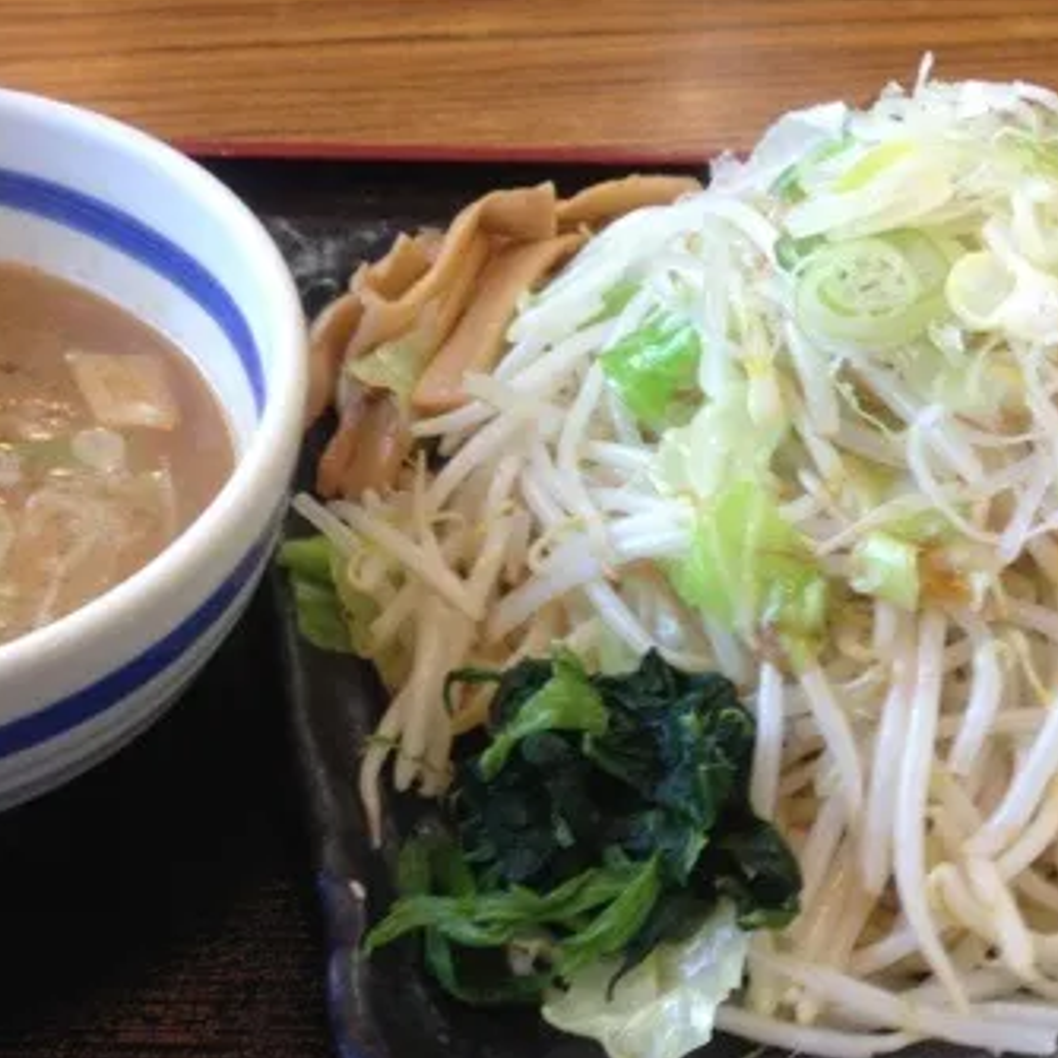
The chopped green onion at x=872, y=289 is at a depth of 50 cm.
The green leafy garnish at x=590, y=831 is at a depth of 47 cm.
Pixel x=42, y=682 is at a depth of 42 cm.
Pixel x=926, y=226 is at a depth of 50 cm.
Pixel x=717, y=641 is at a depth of 50 cm.
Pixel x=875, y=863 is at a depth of 48 cm.
